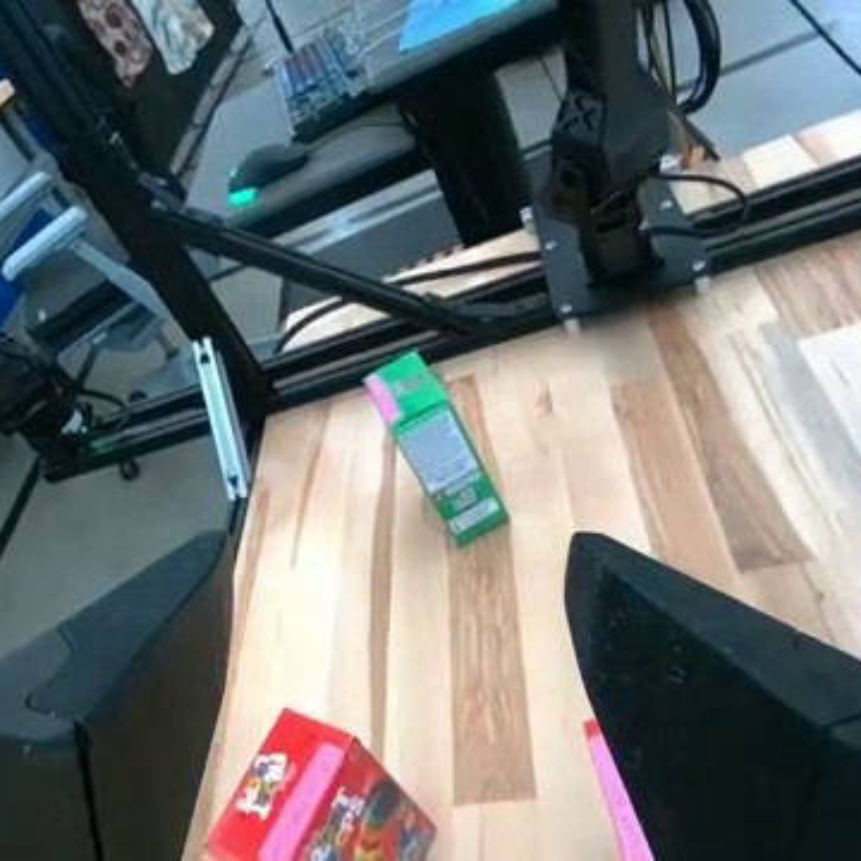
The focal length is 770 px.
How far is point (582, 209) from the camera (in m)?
0.623
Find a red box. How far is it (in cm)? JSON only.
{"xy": [319, 809], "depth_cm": 33.9}
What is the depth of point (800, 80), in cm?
233.8
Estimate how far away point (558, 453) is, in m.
0.583
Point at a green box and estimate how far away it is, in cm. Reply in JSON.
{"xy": [410, 395], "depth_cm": 51.0}
